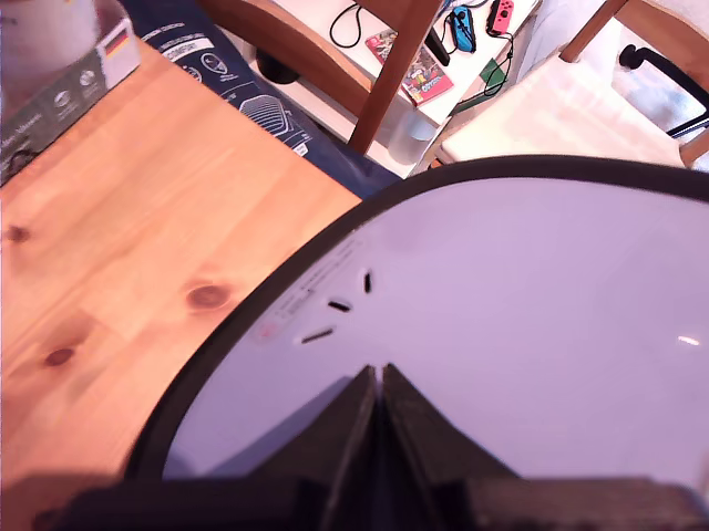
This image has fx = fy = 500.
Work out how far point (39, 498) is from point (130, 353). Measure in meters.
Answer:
0.101 m
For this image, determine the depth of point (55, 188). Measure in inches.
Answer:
15.1 in
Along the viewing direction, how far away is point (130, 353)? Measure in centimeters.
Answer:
35.7 cm
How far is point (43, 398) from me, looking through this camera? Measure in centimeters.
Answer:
33.3 cm
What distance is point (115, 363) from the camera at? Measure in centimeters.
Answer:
35.2 cm
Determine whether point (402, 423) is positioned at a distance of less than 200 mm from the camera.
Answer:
Yes
